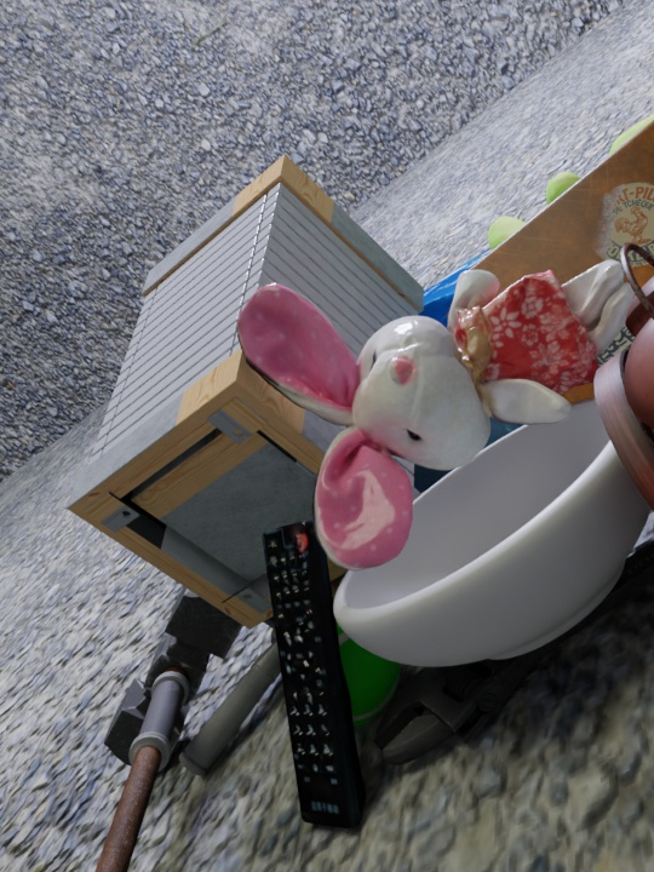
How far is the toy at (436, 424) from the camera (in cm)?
55.7
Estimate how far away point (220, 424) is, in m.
0.652
